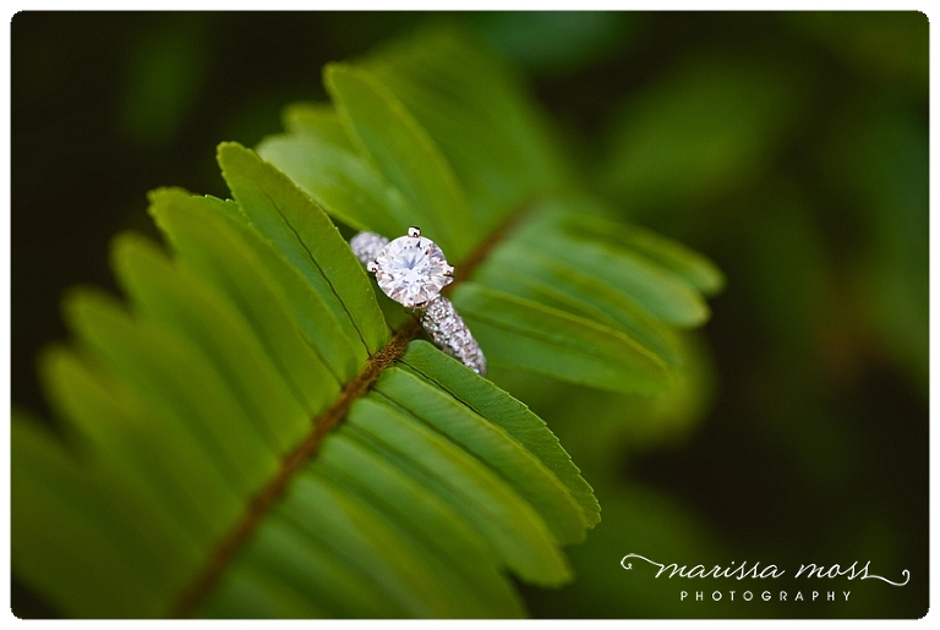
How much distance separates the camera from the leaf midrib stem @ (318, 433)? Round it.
around 0.11 m

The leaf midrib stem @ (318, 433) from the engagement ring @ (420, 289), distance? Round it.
around 0.02 m

